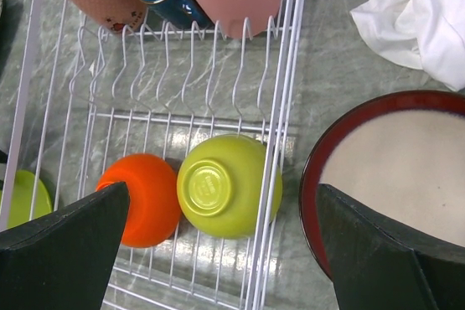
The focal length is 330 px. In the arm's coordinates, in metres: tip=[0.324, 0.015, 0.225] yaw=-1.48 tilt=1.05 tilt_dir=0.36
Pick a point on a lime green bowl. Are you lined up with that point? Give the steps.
Lime green bowl: pixel (220, 174)
Where the gripper would land if lowered straight down: (310, 189)
Offset right in the image ≈ -0.066 m
Offset up in the image ≈ 0.013 m
Image right, in the arm's axes = (cos(yaw), sin(yaw)) = (cos(-1.48), sin(-1.48)) = (0.091, -0.996)
Image up, in the arm's axes = (-sin(yaw), cos(yaw)) = (0.996, 0.091)
Move = offset right · image right + offset up · image up = -0.066 · (0.091, -0.996) + 0.013 · (0.996, 0.091) = (0.007, 0.067) m
New position = tip + move = (0.324, 0.015) + (0.007, 0.067) = (0.331, 0.082) m
Length of the move = √(0.007² + 0.067²) = 0.067 m
Lined up (within 0.02 m)? 0.067 ≥ 0.02, so no
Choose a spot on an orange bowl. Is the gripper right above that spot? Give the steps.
Orange bowl: pixel (153, 218)
Where the gripper would land if lowered straight down: (310, 189)
Offset right in the image ≈ -0.159 m
Offset up in the image ≈ -0.032 m
Image right, in the arm's axes = (cos(yaw), sin(yaw)) = (cos(-1.48), sin(-1.48)) = (0.091, -0.996)
Image up, in the arm's axes = (-sin(yaw), cos(yaw)) = (0.996, 0.091)
Move = offset right · image right + offset up · image up = -0.159 · (0.091, -0.996) + (-0.032) · (0.996, 0.091) = (-0.046, 0.155) m
New position = tip + move = (0.324, 0.015) + (-0.046, 0.155) = (0.278, 0.170) m
Length of the move = √((-0.046)² + 0.155²) = 0.162 m
Lined up (within 0.02 m)? 0.162 ≥ 0.02, so no
